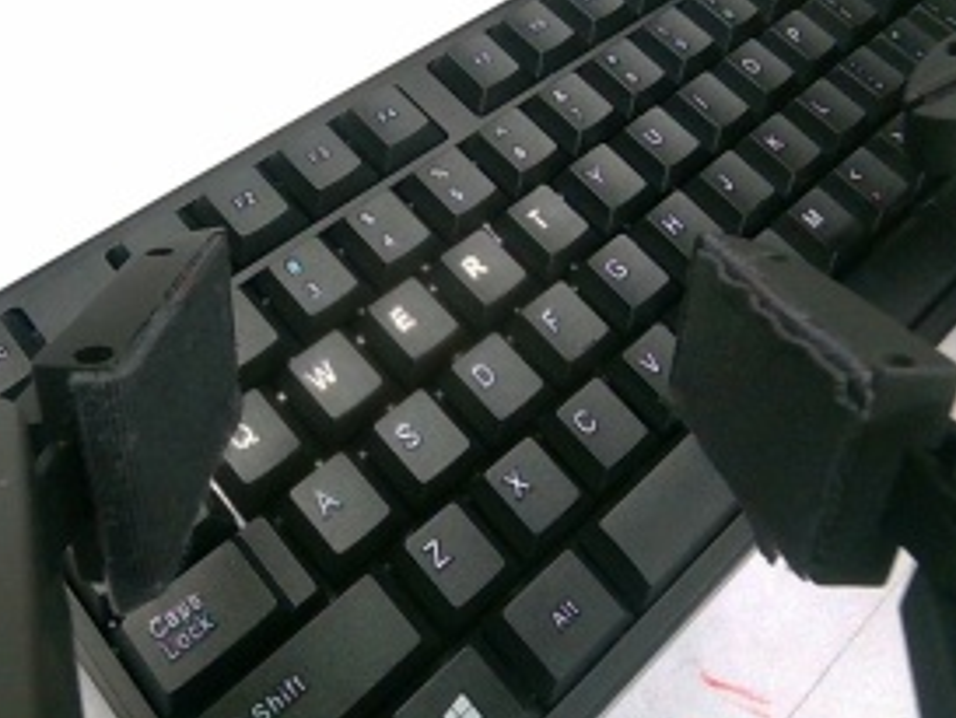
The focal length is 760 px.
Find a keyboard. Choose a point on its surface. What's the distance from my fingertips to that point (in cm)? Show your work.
Where the fingertips would meet: at (440, 324), depth: about 10.8 cm
Keyboard: at (470, 555), depth: about 12.9 cm
Ahead = object depth - fingertip depth = 12.9 - 10.8 = 2.1 cm
Right of the fingertips: about 0.6 cm
Down from the fingertips: about 3.8 cm
Distance = sqrt(ahead^2 + right^2 + down^2) = sqrt(2.1^2 + 0.6^2 + 3.8^2) = 4.4 cm
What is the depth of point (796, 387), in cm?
7.9
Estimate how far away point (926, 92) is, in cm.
13.9
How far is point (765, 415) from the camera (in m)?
0.084
